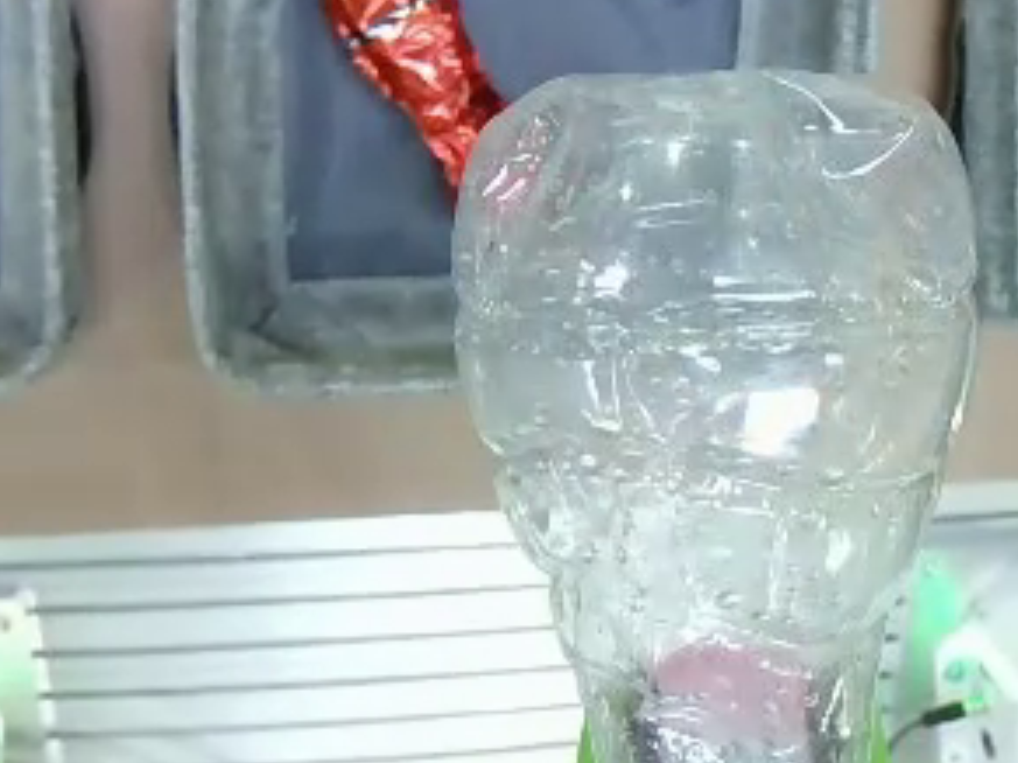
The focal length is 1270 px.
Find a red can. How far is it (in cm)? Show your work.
Location: (393, 8)
Endpoints: (378, 89), (468, 35)
Span in the image = √((468 - 378)² + (89 - 35)²) = 105 px
Real span ≈ 4.4 cm
Depth = focal length × real span / span in the image = 1270 × 4.4 / 105 = 53.2 cm
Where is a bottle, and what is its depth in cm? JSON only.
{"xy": [711, 271], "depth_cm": 10.6}
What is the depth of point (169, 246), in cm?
54.4
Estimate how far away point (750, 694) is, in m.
0.105
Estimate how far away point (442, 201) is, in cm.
56.6
